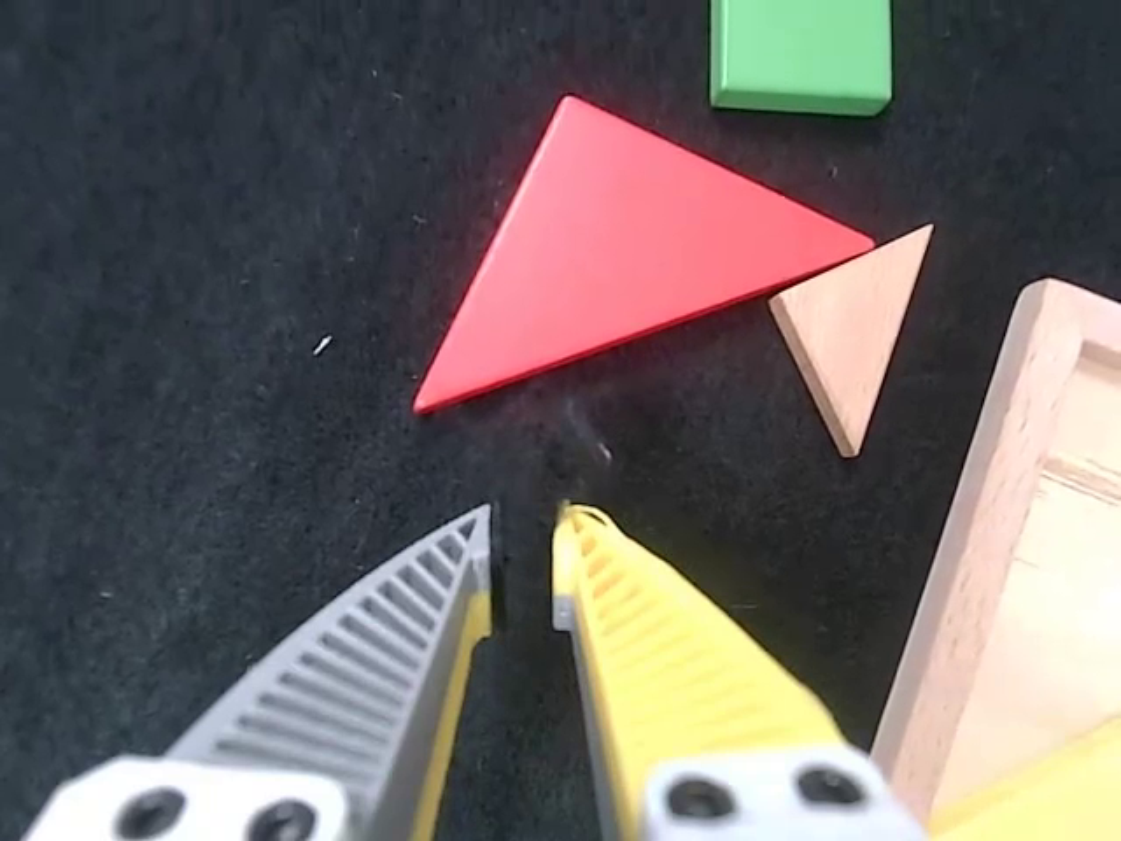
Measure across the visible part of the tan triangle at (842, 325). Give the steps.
Actual size ≈ 2.4 cm
Edge pixels: (770, 302), (894, 343)
Apparent size = √((894 - 770)² + (343 - 302)²) = 131 px
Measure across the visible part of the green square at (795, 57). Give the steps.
Actual size ≈ 3.5 cm
Edge pixels: (712, 57), (890, 57)
Apparent size = 890 - 712 = 178 px
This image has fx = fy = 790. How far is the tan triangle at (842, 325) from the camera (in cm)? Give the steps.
Depth = focal length · actual size / apparent size = 790 · 2.4 / 131 = 14.5 cm
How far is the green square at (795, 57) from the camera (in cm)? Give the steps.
Depth = focal length · actual size / apparent size = 790 · 3.5 / 178 = 15.5 cm
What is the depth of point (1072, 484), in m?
0.158
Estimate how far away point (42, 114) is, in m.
0.156
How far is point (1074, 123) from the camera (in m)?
0.165
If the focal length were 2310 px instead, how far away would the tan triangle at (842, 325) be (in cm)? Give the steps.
Depth = focal length · actual size / apparent size = 2310 · 2.4 / 131 = 42.3 cm
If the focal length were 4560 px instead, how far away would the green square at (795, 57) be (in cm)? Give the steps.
Depth = focal length · actual size / apparent size = 4560 · 3.5 / 178 = 89.7 cm
